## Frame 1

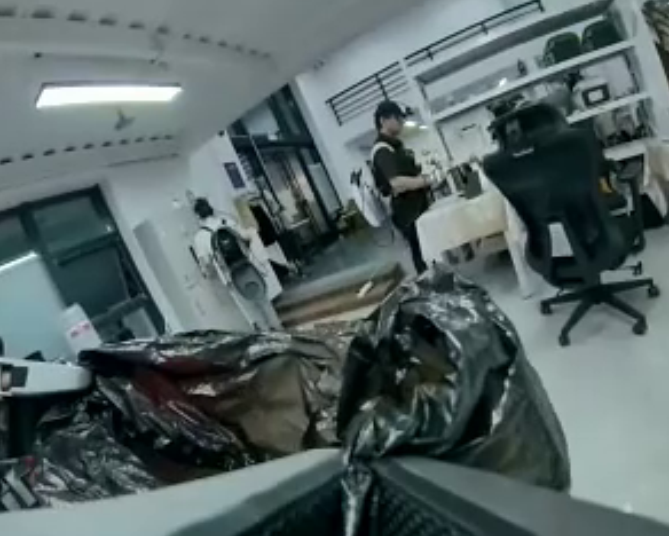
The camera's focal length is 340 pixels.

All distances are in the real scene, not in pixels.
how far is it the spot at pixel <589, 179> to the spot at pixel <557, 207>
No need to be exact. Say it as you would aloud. Nineteen centimetres.
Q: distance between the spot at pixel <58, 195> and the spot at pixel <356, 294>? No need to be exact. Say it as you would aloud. Three hundred sixty centimetres.
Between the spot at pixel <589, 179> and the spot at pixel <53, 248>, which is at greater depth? The spot at pixel <53, 248>.
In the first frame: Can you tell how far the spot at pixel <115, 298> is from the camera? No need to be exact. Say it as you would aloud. Three hundred seventy-three centimetres.
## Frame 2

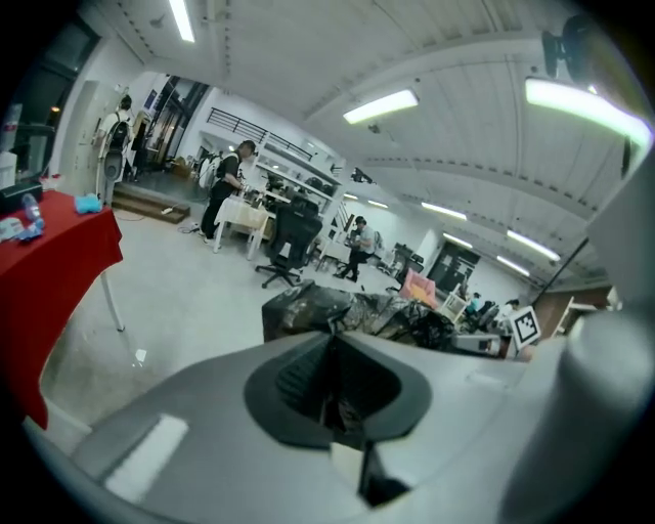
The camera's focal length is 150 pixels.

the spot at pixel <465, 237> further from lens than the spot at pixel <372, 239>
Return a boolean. True
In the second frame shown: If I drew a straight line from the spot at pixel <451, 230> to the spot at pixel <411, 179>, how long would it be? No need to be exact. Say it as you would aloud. Two hundred seventy-seven centimetres.
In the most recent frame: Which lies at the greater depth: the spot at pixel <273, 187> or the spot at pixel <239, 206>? The spot at pixel <273, 187>.
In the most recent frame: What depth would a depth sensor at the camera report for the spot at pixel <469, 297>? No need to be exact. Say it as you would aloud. Three hundred twenty-six centimetres.
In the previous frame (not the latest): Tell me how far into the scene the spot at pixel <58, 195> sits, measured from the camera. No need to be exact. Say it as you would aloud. Three hundred forty-one centimetres.
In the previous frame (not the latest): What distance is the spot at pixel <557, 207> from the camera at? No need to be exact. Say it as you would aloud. One hundred thirty centimetres.
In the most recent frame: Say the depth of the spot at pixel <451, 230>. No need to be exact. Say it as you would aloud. Four hundred sixty-nine centimetres.
